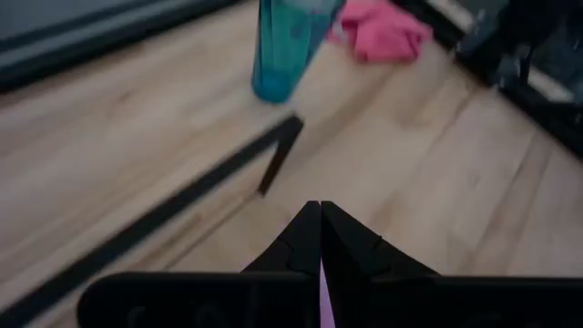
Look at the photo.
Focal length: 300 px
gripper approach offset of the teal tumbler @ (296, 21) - 0.234 m
